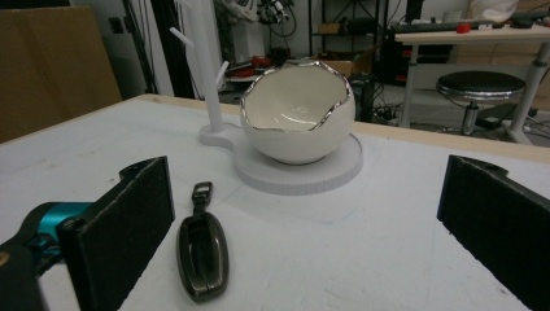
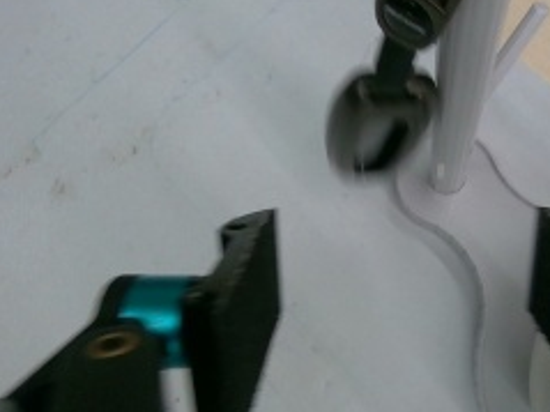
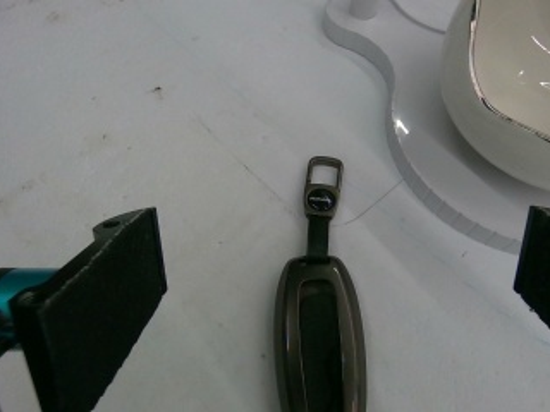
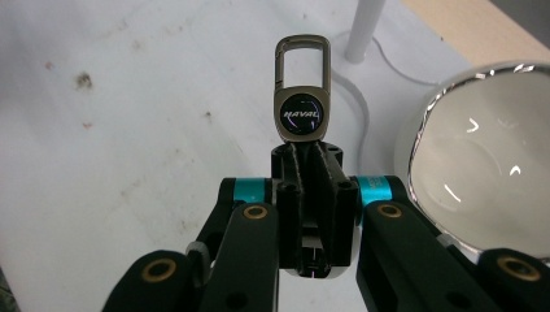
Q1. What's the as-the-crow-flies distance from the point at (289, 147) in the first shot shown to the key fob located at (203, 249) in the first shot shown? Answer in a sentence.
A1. Going straight from the point at (289, 147) in the first shot shown to the key fob located at (203, 249) in the first shot shown covers 13.2 centimetres.

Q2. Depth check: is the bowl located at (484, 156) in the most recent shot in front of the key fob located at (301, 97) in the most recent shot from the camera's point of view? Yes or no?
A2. No

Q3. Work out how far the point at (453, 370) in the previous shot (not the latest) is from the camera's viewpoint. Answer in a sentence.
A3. Measured from the camera, the point at (453, 370) in the previous shot (not the latest) is 17.2 centimetres away.

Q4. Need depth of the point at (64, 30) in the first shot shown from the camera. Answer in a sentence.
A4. From the lens, the point at (64, 30) in the first shot shown is about 159.6 centimetres away.

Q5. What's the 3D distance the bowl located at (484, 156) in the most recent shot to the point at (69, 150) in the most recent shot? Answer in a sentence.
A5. Measured in 3D, the distance from the bowl located at (484, 156) in the most recent shot to the point at (69, 150) in the most recent shot is 41.1 centimetres.

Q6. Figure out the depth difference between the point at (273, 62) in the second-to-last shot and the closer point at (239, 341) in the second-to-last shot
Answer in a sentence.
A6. The difference in camera distance, the point at (273, 62) in the second-to-last shot minus the point at (239, 341) in the second-to-last shot, is 9.1 centimetres.

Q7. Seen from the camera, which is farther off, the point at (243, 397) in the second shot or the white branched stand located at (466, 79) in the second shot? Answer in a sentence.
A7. Between the point at (243, 397) in the second shot and the white branched stand located at (466, 79) in the second shot, the greater distance from the camera belongs to the white branched stand located at (466, 79) in the second shot.

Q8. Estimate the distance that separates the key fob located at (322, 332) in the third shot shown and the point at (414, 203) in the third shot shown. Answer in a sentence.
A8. A string stretched from the key fob located at (322, 332) in the third shot shown to the point at (414, 203) in the third shot shown would measure 9.5 centimetres.

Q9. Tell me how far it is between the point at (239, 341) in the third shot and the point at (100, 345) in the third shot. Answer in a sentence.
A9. The distance from the point at (239, 341) in the third shot to the point at (100, 345) in the third shot is 12.6 centimetres.

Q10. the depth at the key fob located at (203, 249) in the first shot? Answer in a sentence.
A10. The key fob located at (203, 249) in the first shot appears at a camera distance of 23.4 centimetres.

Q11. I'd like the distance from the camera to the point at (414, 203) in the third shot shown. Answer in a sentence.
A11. From where the picture was taken, the point at (414, 203) in the third shot shown is about 21.4 centimetres away.

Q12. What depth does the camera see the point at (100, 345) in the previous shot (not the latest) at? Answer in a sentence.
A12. The point at (100, 345) in the previous shot (not the latest) sits 6.6 centimetres from the camera.

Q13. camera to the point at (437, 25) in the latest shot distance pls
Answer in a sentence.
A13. The distance from the camera to the point at (437, 25) in the latest shot is 30.3 centimetres.

